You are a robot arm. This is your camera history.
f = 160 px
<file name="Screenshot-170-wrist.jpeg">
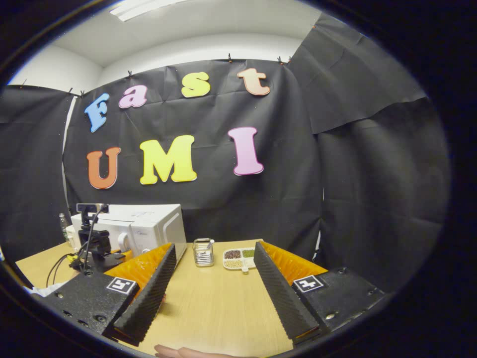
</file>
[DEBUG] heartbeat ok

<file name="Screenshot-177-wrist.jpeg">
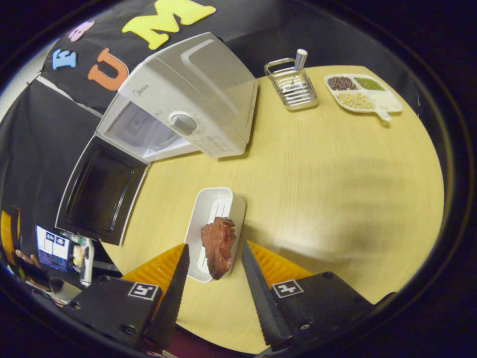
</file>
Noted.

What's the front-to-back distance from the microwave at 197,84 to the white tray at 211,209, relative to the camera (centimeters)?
8
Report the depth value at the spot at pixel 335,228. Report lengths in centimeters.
16
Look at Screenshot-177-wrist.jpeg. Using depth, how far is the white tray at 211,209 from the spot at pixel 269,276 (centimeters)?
18
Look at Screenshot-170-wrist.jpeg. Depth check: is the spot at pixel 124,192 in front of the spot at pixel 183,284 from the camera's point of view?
no
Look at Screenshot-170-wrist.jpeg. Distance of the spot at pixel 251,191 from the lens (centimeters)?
85
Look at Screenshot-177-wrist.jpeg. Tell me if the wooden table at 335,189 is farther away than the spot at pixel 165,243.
no
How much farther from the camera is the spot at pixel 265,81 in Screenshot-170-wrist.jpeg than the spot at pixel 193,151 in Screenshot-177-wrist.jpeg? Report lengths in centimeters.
47
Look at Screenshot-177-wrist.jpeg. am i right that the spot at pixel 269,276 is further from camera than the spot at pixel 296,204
no
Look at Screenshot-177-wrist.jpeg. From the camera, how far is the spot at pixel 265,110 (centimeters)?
33
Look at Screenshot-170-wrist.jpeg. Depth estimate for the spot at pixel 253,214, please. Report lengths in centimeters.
85
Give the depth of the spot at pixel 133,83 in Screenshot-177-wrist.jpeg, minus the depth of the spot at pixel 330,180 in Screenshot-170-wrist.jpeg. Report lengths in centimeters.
-61
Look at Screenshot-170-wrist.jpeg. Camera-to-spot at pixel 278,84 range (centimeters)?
84
